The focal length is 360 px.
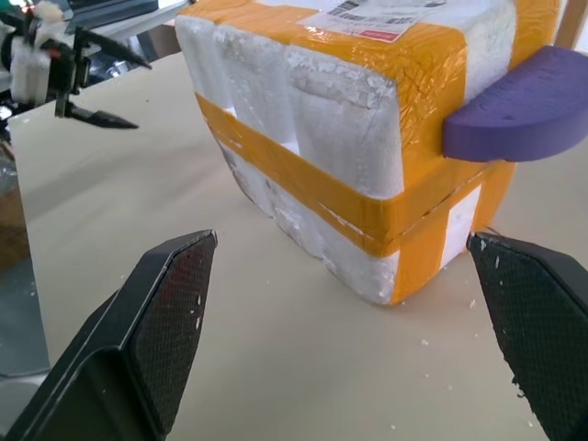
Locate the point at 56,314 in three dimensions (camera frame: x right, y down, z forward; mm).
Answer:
(-232, 94, 354)

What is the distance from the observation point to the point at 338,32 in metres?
0.19

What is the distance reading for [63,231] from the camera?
43.8 cm

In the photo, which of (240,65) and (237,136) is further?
(237,136)

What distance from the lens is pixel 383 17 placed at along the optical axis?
0.19m

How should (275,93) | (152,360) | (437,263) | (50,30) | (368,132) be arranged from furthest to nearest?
1. (50,30)
2. (437,263)
3. (275,93)
4. (368,132)
5. (152,360)

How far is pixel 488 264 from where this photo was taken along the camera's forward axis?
9.4 centimetres

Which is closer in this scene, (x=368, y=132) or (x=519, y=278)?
(x=519, y=278)

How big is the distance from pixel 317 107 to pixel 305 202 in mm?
94

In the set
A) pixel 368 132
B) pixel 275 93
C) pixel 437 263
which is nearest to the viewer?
pixel 368 132

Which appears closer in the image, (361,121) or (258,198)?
(361,121)

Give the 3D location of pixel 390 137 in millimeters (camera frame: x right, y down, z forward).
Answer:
(45, -37, 165)

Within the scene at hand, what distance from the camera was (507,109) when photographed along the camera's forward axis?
0.17 m

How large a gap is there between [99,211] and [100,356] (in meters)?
0.45

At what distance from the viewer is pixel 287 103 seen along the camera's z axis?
21.9 centimetres

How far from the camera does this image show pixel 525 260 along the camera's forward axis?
0.253 ft

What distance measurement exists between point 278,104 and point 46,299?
0.32 m

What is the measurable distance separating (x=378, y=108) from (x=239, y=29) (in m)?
0.12

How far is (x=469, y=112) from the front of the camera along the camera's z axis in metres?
0.18

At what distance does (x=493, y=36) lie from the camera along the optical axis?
17.0 cm

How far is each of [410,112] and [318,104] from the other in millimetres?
51

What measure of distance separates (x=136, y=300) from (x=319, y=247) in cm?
24.8

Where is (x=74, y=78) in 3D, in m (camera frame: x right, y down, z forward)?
(-0.235, -0.153, 0.388)
